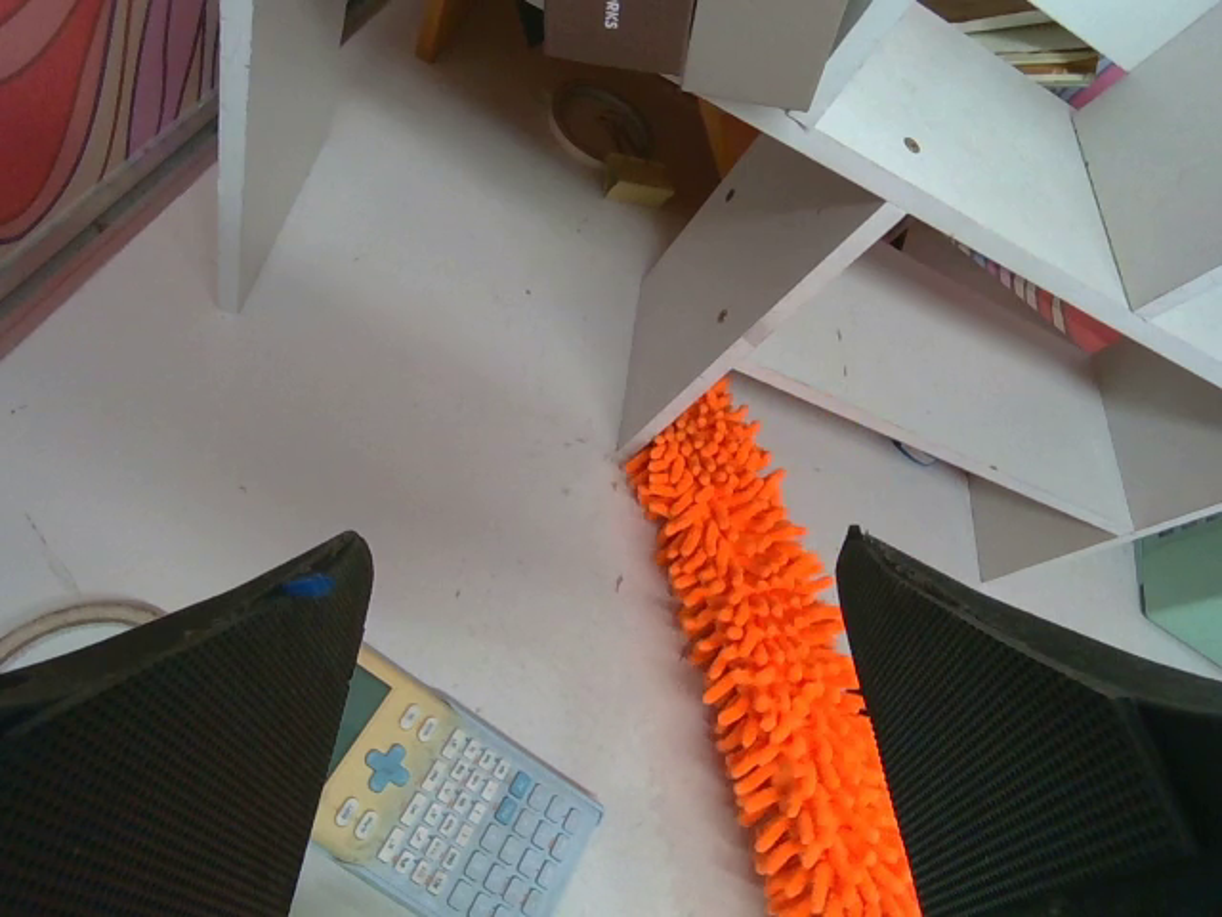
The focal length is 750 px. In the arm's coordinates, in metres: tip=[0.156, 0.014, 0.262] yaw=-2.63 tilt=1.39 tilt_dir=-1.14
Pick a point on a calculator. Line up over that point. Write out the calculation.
Calculator: at (440, 810)
Spot straight below the gripper: (376, 725)
Offset right in the image ≈ 0.033 m
Offset up in the image ≈ -0.035 m
Image right, in the arm's axes = (cos(yaw), sin(yaw)) = (cos(-2.63), sin(-2.63)) = (-0.872, -0.490)
Image up, in the arm's axes = (-sin(yaw), cos(yaw)) = (0.490, -0.872)
Move = offset right · image right + offset up · image up = 0.033 · (-0.872, -0.490) + (-0.035) · (0.490, -0.872) = (-0.046, 0.014) m
New position = tip + move = (0.156, 0.014) + (-0.046, 0.014) = (0.110, 0.028) m
Length of the move = √((-0.046)² + 0.014²) = 0.048 m
Lined up to begin with (within 0.02 m)? 0.048 ≥ 0.02, so no
